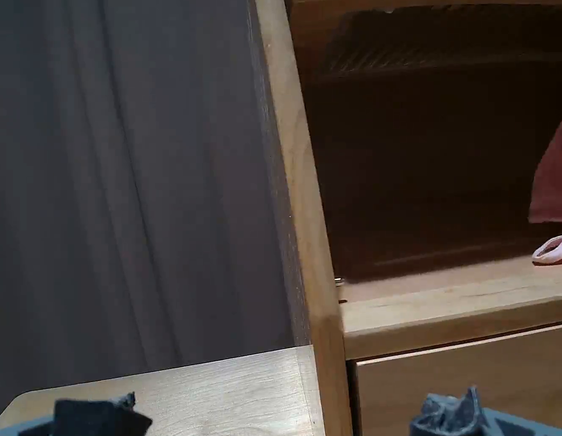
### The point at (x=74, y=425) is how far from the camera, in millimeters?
70 mm

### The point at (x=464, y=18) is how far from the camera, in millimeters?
259 mm

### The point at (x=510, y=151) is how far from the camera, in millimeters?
547 mm

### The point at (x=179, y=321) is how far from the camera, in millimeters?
1096 mm

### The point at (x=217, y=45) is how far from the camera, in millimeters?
1037 mm

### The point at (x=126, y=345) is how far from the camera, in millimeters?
1080 mm

